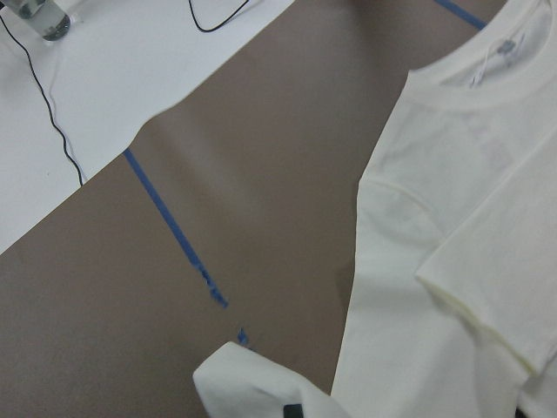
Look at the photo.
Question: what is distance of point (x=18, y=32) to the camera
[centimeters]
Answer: Roughly 88.0 centimeters

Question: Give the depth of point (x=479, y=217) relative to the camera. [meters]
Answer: Roughly 0.371 meters

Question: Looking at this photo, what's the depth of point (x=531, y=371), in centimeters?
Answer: Roughly 32.2 centimeters

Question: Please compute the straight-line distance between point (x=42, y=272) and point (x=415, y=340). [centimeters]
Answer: Roughly 44.3 centimeters

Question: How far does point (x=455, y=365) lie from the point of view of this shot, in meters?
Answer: Roughly 0.339 meters

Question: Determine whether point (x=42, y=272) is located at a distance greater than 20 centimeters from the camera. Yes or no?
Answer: Yes

